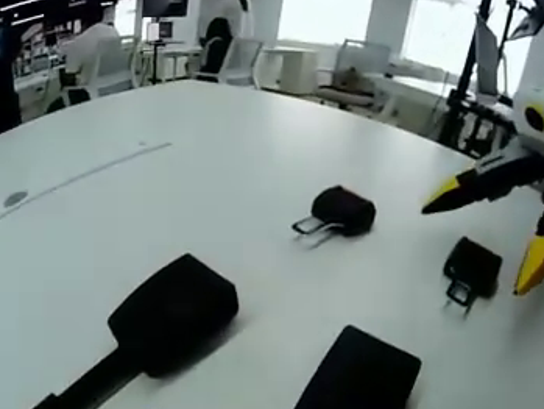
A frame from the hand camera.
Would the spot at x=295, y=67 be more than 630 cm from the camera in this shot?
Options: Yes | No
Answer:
No
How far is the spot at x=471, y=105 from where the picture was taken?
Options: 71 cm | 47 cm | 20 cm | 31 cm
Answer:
71 cm
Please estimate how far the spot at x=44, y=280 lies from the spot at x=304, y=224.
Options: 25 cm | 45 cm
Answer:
25 cm
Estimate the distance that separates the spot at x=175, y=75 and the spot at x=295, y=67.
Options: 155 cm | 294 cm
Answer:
155 cm
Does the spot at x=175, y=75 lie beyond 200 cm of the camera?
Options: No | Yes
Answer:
Yes
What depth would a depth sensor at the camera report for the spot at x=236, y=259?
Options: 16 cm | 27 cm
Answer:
27 cm
